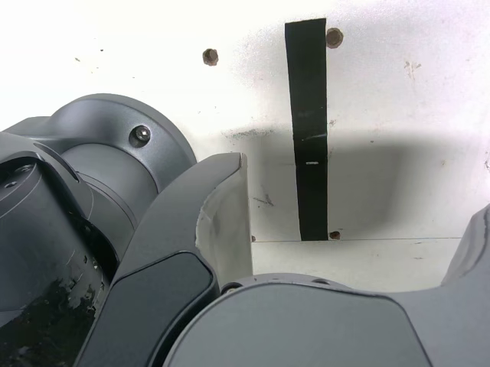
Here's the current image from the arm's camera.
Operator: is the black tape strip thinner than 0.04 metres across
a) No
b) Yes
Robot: b)
